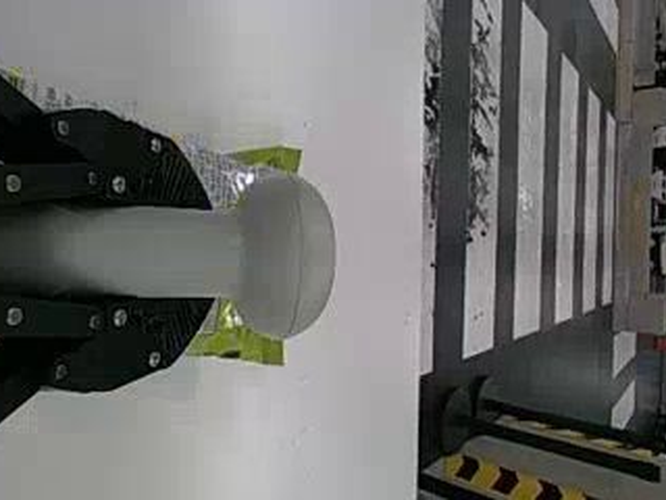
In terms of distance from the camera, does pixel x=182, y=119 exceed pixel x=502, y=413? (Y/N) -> N
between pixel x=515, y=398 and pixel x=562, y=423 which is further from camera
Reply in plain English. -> I think pixel x=515, y=398.
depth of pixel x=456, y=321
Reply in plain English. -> About 230 centimeters.
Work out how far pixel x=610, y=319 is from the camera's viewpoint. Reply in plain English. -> The depth is 537 centimeters.
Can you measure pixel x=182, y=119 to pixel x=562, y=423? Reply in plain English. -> Somewhere around 251 centimeters.
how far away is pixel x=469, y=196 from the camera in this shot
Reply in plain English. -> About 238 centimeters from the camera.
